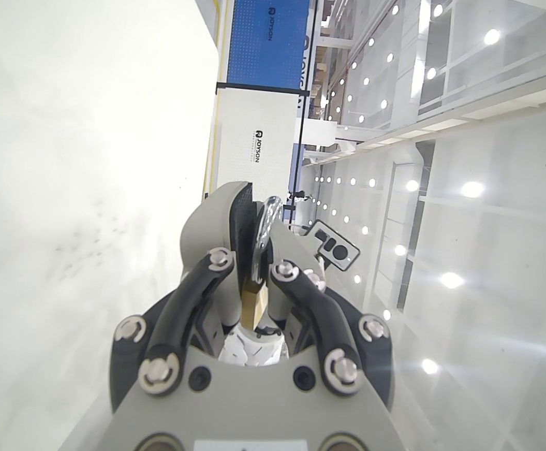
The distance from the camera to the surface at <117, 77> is 0.23 m.
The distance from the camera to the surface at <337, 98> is 9.80 m.
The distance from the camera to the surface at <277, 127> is 2.96 m.
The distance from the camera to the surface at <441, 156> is 7.34 m.
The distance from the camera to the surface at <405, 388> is 8.15 m.
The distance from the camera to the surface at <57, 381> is 0.23 m.
